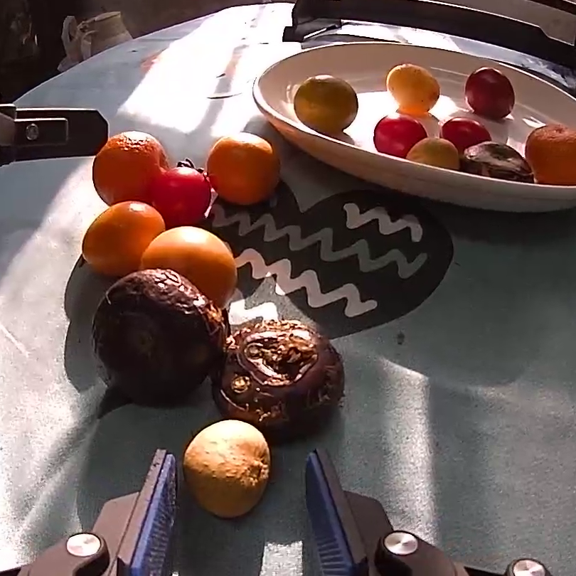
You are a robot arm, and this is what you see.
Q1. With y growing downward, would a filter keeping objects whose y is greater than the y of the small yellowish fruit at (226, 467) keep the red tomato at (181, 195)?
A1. no

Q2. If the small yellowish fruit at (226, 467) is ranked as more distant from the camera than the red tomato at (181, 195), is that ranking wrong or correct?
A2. wrong

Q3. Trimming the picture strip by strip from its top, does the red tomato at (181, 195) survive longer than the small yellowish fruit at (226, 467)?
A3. no

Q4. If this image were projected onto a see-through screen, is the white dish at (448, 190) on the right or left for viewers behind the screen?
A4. left

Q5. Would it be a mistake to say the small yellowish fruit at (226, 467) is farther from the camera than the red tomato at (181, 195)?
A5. yes

